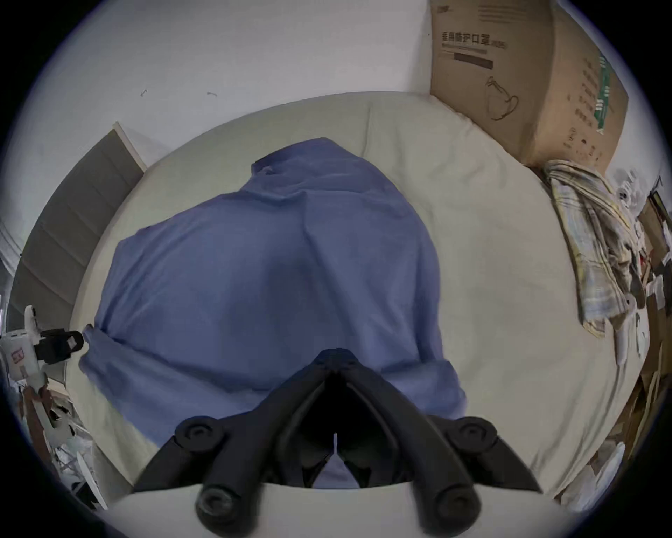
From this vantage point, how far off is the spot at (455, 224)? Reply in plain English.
Roughly 20.7cm.
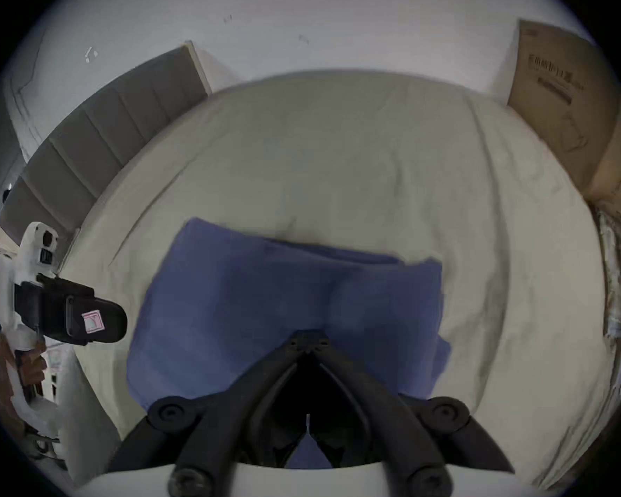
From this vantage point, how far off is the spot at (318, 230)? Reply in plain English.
Roughly 18.0cm.
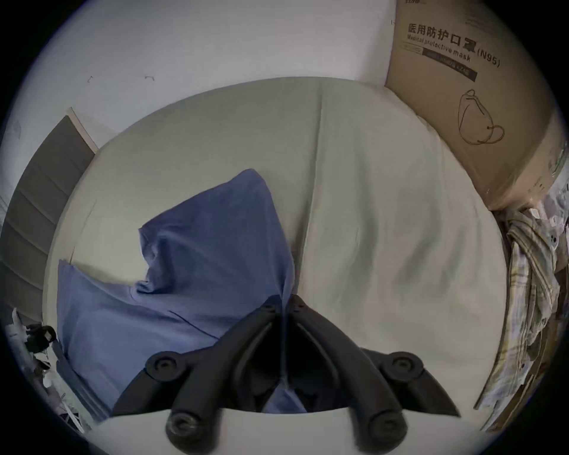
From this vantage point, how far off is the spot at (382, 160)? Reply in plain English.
Roughly 20.7cm.
